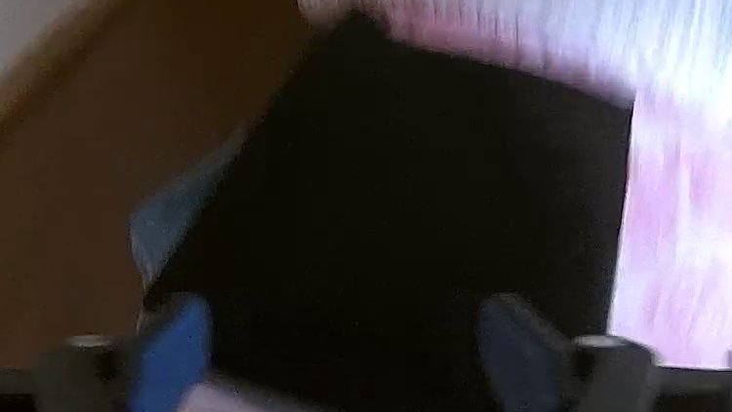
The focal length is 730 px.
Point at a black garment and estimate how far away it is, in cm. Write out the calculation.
Pixel: (405, 184)
Opposite edges: (225, 174), (609, 301)
Size in the image = sqrt((609 - 225)**2 + (301 - 174)**2) = 404 px
Real size ~ 21.2 cm
Depth = focal length * real size / size in the image = 730 * 21.2 / 404 = 38.3 cm
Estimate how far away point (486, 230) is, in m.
0.371
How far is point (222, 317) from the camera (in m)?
0.328
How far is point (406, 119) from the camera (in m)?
0.418
